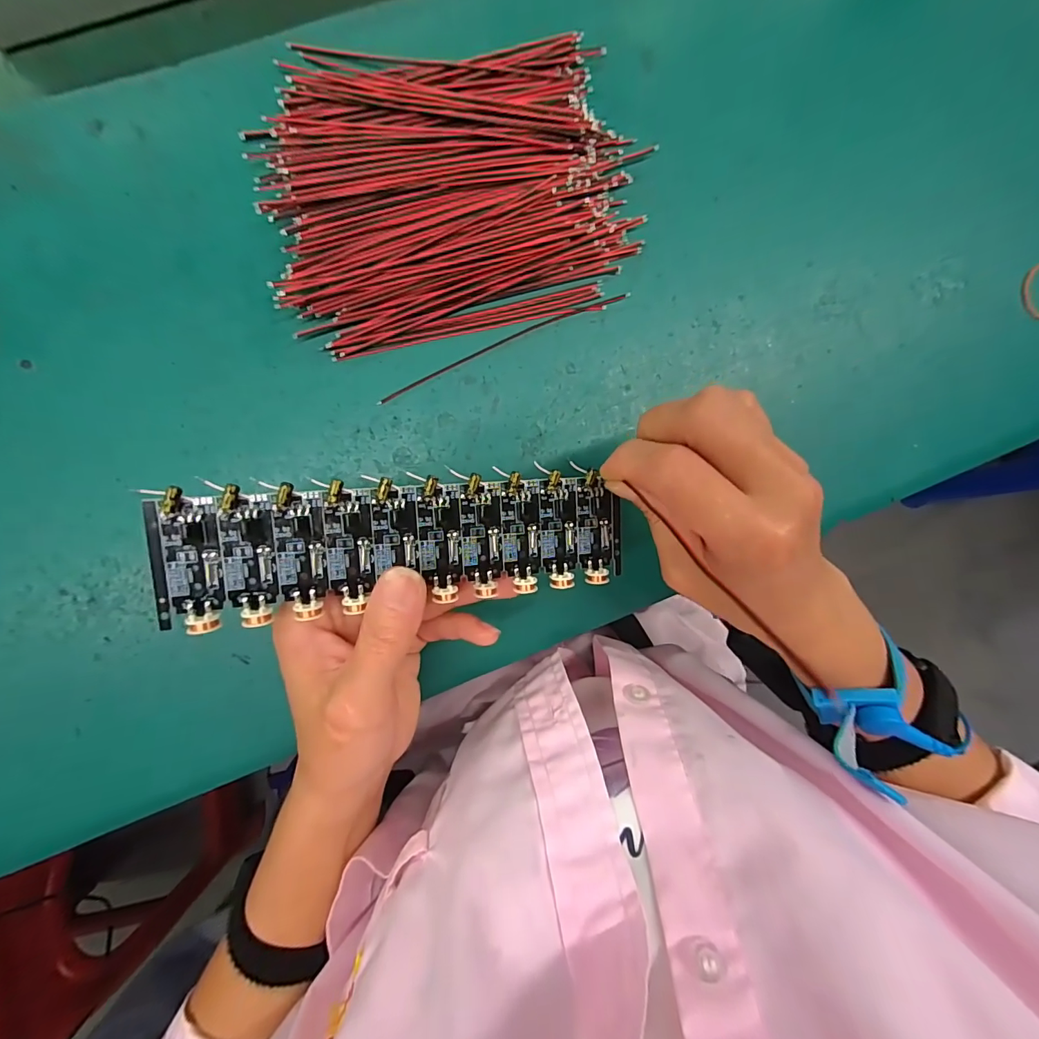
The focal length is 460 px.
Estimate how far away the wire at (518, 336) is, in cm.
22.3
